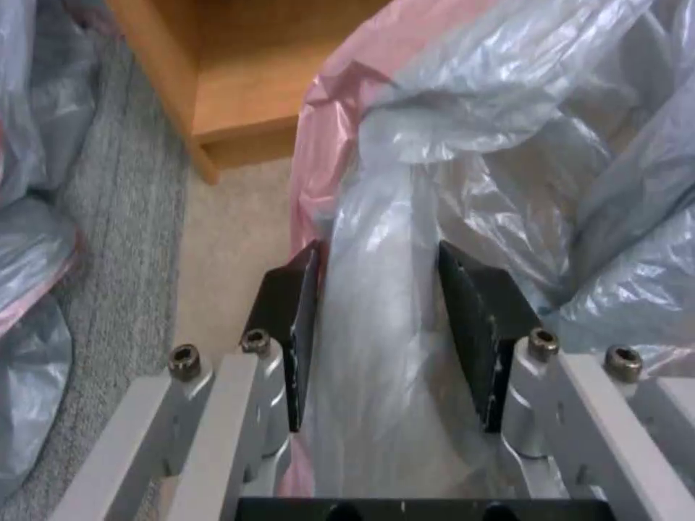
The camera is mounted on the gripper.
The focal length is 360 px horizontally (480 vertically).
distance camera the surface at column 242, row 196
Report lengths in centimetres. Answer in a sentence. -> I'd say 45.0 cm.
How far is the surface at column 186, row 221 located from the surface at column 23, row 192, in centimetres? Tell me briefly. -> Somewhere around 15.5 cm.
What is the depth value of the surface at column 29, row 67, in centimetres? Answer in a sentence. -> It's about 41.2 cm away.
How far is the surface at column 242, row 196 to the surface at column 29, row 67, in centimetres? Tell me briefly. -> Estimated: 26.8 cm.
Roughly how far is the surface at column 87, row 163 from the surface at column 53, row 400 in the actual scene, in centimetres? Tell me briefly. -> Approximately 25.3 cm.
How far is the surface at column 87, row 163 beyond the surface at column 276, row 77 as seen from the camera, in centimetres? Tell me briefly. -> Roughly 7.5 cm.
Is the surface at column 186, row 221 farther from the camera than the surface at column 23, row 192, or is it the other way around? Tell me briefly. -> Farther: the surface at column 186, row 221
